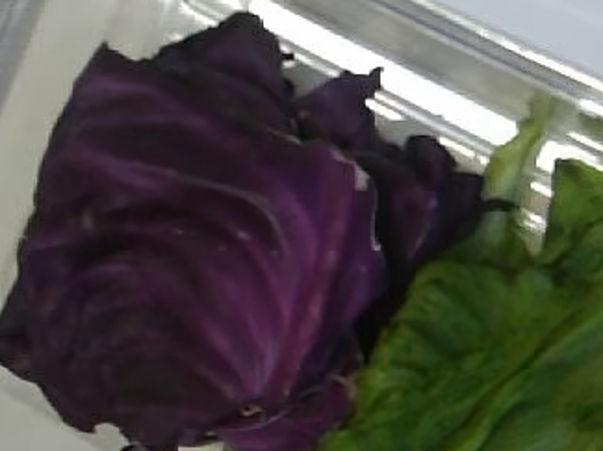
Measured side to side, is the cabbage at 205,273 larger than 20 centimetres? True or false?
False
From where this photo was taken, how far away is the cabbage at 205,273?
Approx. 7.9 inches
